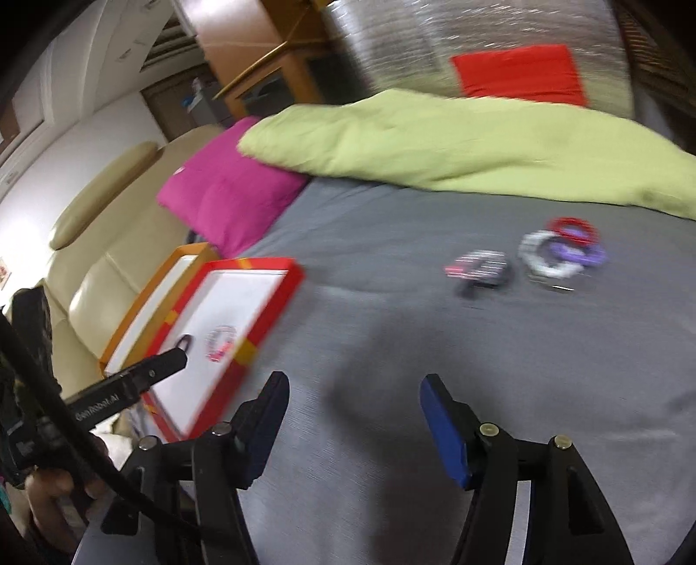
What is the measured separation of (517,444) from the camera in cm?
6.8

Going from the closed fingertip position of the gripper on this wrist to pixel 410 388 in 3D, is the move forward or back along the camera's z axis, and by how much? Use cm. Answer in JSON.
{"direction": "forward", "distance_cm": 6.4}

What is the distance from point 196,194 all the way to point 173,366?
0.478m

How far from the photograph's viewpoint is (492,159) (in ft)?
0.949

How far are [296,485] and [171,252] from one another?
0.655 meters

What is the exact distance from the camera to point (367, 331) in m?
0.246

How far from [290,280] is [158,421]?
0.833 ft

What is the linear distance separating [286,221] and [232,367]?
0.318 meters

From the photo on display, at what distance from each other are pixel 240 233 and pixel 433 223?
0.354 m

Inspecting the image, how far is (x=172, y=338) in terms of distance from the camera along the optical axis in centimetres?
39.1

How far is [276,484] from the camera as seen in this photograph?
0.174m

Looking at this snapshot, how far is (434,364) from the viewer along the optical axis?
0.649ft

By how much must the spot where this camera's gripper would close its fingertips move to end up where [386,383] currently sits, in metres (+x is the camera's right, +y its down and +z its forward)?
(0.026, 0.025, 0.074)

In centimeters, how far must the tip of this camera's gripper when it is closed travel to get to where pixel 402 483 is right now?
9.1

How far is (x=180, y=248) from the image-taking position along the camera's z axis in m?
0.551

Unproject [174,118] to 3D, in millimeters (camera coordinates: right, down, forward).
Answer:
(-2864, -3007, 2774)

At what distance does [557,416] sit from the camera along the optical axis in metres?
0.129

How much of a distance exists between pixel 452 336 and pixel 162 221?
29.61 inches

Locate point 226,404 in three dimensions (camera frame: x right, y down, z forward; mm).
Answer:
(-131, 104, 244)

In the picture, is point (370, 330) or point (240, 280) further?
point (240, 280)

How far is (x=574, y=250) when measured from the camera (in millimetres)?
189

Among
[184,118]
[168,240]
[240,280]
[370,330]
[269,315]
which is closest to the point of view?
[370,330]

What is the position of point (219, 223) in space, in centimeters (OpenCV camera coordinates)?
(-26.6, -16.4, 46.6)

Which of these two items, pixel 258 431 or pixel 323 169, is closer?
pixel 258 431

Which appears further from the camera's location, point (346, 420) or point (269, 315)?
point (269, 315)

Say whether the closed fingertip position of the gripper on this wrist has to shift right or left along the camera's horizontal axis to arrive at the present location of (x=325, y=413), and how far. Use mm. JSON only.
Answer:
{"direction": "left", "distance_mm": 23}

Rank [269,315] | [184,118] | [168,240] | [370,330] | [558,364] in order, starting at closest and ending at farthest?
[558,364], [370,330], [269,315], [168,240], [184,118]
